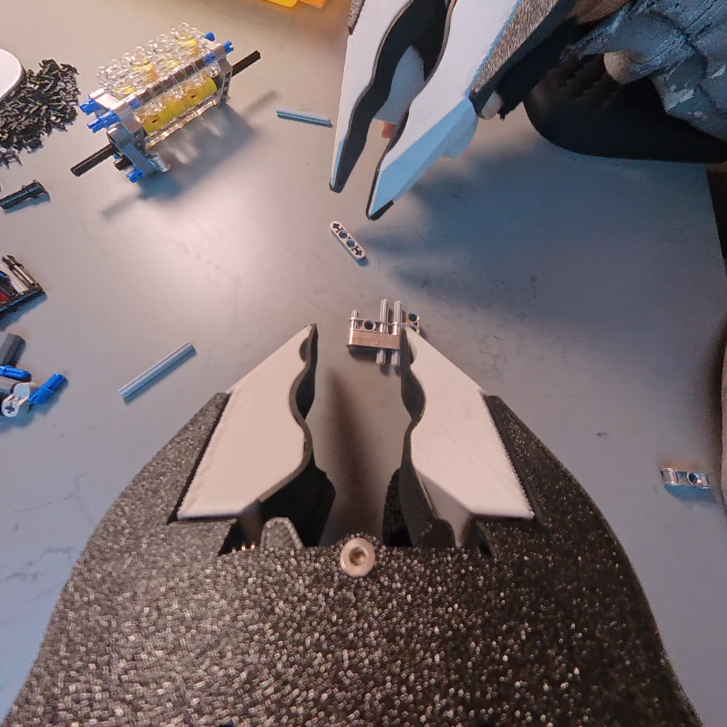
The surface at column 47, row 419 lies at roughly 6 inches from the camera.
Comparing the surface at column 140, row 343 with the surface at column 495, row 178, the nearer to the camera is the surface at column 140, row 343.
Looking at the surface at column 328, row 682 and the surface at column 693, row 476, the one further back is the surface at column 693, row 476.
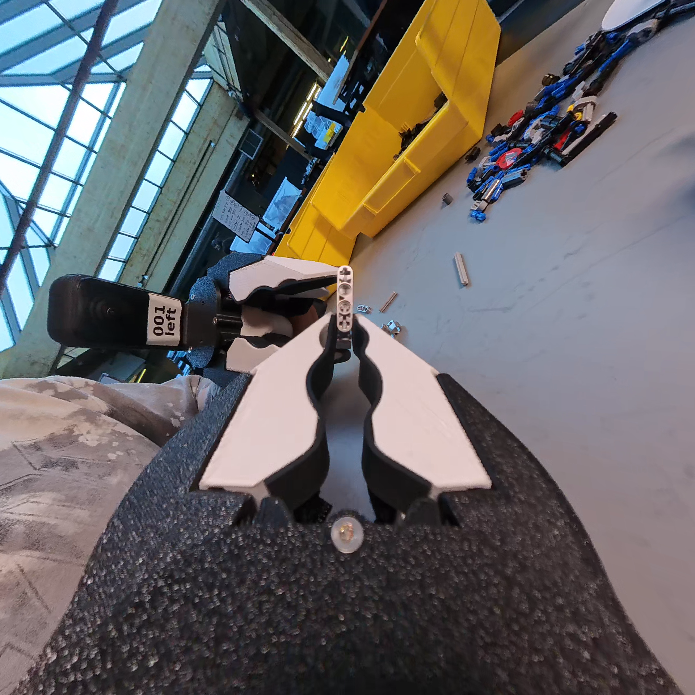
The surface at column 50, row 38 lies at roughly 154 inches from the camera.
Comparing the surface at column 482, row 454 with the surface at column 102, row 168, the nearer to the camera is the surface at column 482, row 454.
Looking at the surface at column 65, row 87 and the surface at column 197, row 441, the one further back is the surface at column 65, row 87.
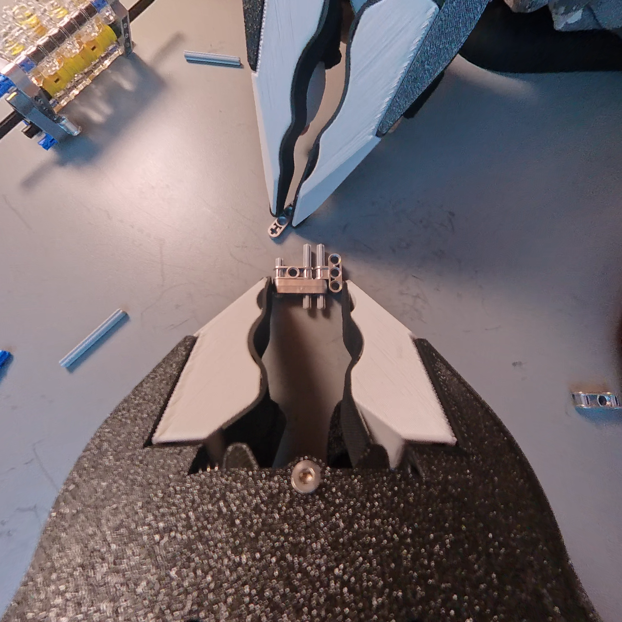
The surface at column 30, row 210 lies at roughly 6 inches from the camera.
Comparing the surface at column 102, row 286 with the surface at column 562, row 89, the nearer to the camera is the surface at column 102, row 286.
